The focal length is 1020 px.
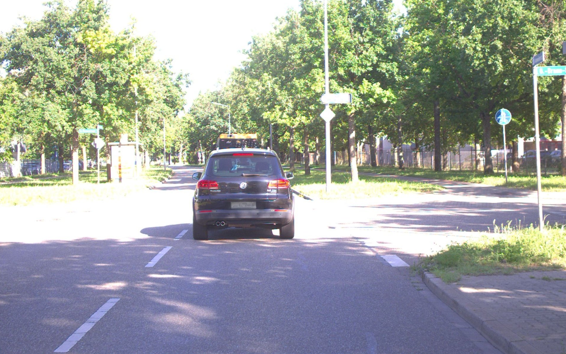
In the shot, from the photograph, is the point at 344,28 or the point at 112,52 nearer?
the point at 344,28

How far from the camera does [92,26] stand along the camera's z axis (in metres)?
48.1

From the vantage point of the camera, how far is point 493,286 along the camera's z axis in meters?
11.4

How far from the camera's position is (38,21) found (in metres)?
48.6

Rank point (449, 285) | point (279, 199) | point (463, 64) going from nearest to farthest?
point (449, 285), point (279, 199), point (463, 64)

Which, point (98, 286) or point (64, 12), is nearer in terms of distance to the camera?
point (98, 286)

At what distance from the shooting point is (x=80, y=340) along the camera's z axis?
28.3ft

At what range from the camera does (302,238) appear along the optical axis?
59.1ft

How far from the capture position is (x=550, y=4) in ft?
129

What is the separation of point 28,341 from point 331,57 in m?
34.4

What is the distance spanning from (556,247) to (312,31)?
93.3 feet

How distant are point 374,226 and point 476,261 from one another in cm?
847

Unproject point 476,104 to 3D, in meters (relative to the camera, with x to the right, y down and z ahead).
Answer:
(11.74, -4.36, 61.67)

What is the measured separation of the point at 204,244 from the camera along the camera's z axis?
17725 mm

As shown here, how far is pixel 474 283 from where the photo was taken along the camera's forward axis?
38.3 feet

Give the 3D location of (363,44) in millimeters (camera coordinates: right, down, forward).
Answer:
(3277, -5316, 41227)

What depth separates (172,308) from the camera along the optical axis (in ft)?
34.1

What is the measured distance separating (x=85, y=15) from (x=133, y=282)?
3585 centimetres

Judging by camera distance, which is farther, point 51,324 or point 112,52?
point 112,52

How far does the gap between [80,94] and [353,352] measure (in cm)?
4150

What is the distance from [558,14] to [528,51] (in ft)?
8.36

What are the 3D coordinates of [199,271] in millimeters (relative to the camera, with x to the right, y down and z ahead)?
(-1109, 1250, 13551)

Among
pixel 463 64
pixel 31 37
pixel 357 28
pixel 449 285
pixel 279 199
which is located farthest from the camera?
pixel 463 64
